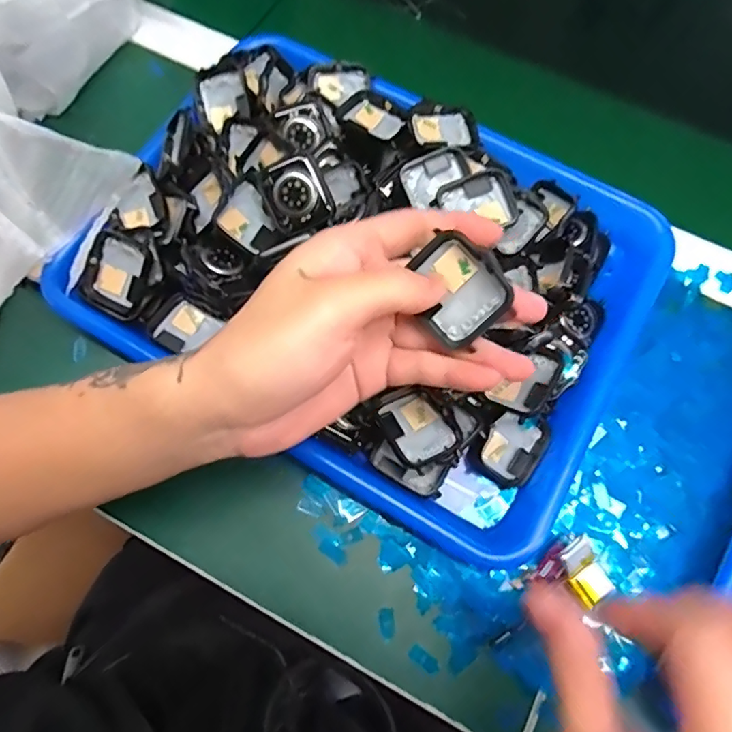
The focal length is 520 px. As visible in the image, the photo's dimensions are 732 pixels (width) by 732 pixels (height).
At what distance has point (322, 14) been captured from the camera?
45.6 centimetres

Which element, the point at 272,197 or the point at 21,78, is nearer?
the point at 272,197

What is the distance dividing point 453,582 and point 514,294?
16.8 cm

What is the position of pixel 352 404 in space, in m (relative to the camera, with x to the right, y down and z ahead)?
(-0.007, 0.018, 0.245)

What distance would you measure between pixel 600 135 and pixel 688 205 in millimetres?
92

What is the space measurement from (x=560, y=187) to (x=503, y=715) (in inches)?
12.33

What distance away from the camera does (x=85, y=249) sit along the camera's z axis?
305 mm

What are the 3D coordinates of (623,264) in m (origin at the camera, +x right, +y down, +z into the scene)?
(0.167, -0.066, 0.337)

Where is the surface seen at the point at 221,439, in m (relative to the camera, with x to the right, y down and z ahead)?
(-0.060, 0.031, 0.215)

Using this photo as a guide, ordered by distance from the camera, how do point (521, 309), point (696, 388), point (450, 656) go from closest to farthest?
point (521, 309) → point (450, 656) → point (696, 388)

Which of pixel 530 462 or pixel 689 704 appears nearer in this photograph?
pixel 689 704

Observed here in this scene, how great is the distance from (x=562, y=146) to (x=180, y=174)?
12.82 inches

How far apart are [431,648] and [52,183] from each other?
341mm

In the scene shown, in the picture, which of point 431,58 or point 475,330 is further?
point 431,58

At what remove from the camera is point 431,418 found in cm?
28.3

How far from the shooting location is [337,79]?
356 mm

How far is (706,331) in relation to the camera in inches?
13.26

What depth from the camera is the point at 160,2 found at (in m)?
0.425

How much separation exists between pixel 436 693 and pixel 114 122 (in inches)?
17.68

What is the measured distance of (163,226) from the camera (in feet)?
1.037

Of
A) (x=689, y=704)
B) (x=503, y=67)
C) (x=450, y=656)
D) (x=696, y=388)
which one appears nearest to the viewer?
(x=689, y=704)

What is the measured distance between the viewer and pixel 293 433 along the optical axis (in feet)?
0.746

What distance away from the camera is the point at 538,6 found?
1.003m
